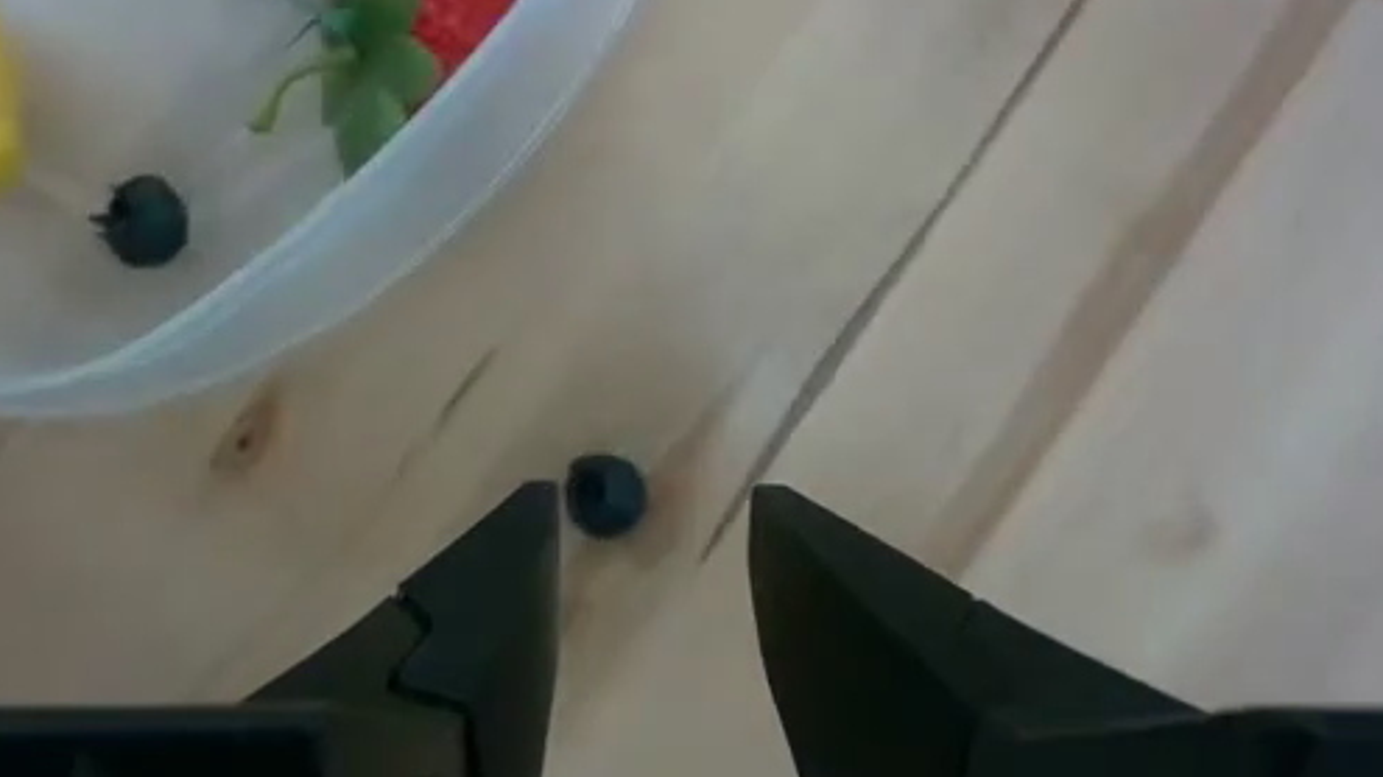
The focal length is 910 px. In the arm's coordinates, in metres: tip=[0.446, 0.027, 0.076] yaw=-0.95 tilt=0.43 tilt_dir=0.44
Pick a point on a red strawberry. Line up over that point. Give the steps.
Red strawberry: pixel (437, 1)
Going straight down, the gripper lands at: (597, 487)
Gap right in the image ≈ -0.031 m
Gap up in the image ≈ 0.087 m
Image right, in the arm's axes = (cos(yaw), sin(yaw)) = (cos(-0.95), sin(-0.95)) = (0.582, -0.813)
Image up, in the arm's axes = (-sin(yaw), cos(yaw)) = (0.813, 0.582)
Move = gap right × image right + gap up × image up = -0.031 × (0.582, -0.813) + 0.087 × (0.813, 0.582) = (0.053, 0.076) m
New position = tip + move = (0.446, 0.027) + (0.053, 0.076) = (0.499, 0.103) m
Distance to move = √(0.053² + 0.076²) = 0.093 m
Already lined up (within 0.02 m)? 0.093 ≥ 0.02, so no
